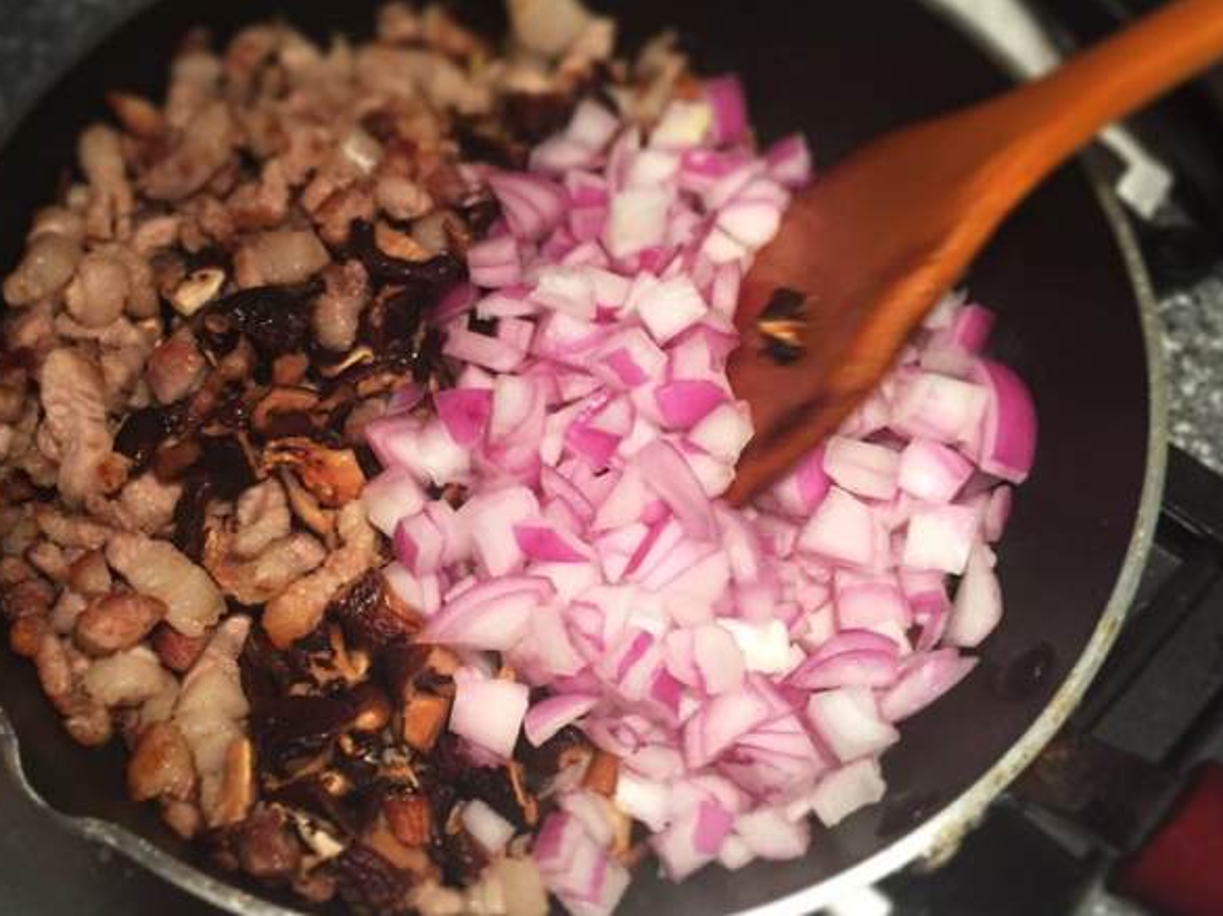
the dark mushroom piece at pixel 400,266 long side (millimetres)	25
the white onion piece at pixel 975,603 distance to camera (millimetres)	444
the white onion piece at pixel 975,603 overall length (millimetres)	20
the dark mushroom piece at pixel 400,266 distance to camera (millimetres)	455
